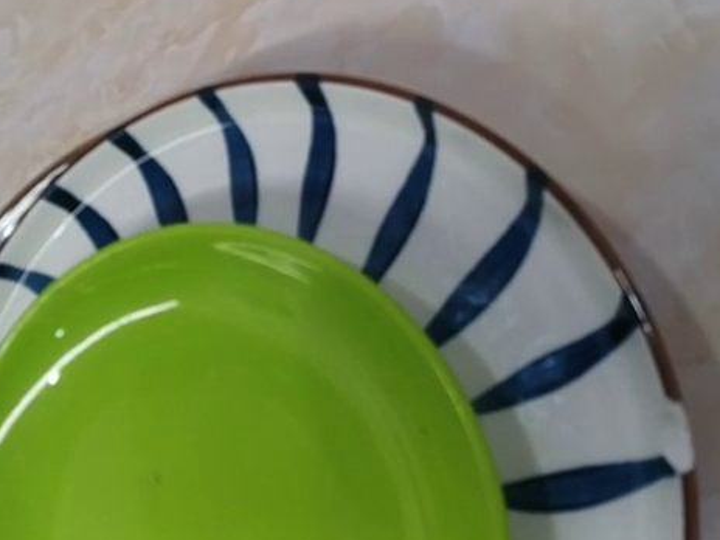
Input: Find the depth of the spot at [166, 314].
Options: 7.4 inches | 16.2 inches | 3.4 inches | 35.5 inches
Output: 7.4 inches
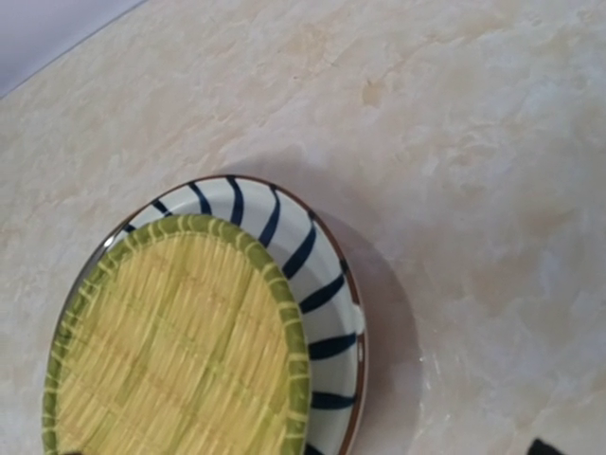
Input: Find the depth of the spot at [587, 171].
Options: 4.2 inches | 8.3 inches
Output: 8.3 inches
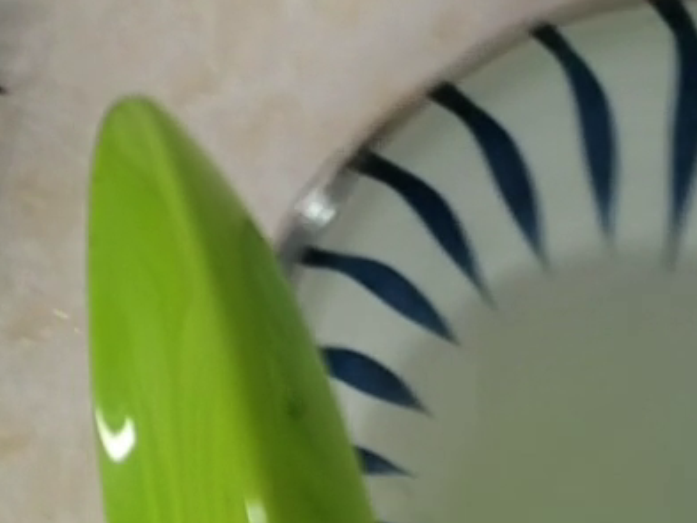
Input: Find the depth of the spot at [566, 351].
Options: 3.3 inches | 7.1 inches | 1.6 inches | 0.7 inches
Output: 7.1 inches
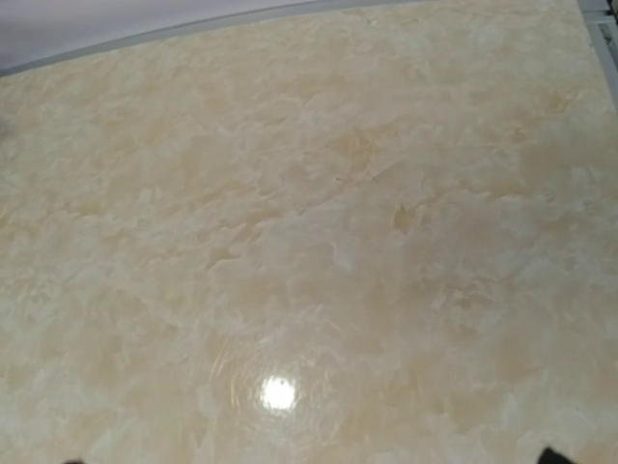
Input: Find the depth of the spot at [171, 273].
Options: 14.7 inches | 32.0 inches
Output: 14.7 inches
